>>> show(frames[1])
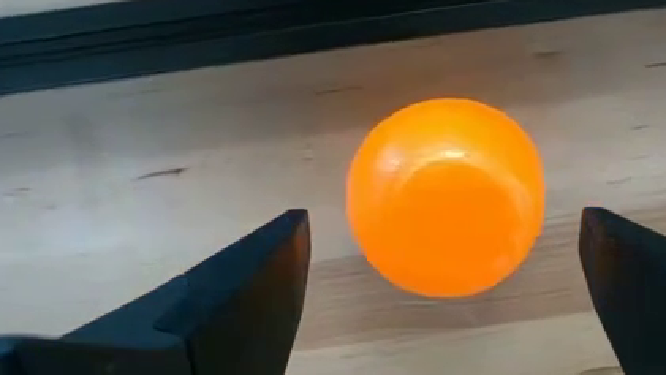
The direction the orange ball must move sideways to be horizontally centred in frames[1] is left.
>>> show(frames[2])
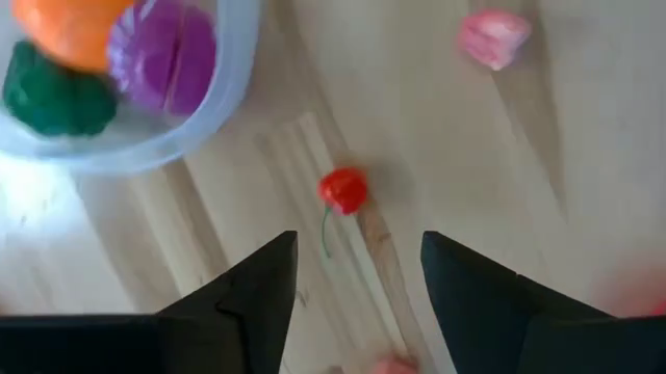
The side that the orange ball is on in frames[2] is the left.
